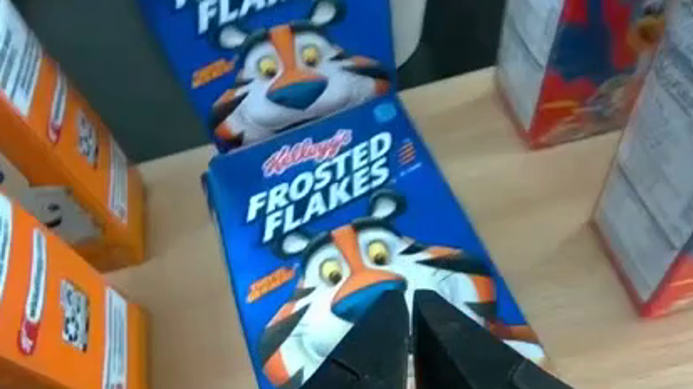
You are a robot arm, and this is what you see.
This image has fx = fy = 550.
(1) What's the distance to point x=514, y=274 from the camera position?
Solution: I'd estimate 7.6 in.
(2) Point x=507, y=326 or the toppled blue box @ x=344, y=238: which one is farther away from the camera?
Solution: It's the toppled blue box @ x=344, y=238.
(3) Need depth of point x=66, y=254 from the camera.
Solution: It's roughly 6.2 in from the lens.
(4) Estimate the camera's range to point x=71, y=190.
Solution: Point x=71, y=190 sits about 7.1 in away.
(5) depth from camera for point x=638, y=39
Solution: 7.1 in or so.
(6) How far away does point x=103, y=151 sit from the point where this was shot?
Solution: 7.9 in.
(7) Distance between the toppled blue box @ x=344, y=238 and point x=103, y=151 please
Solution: ~3.9 in
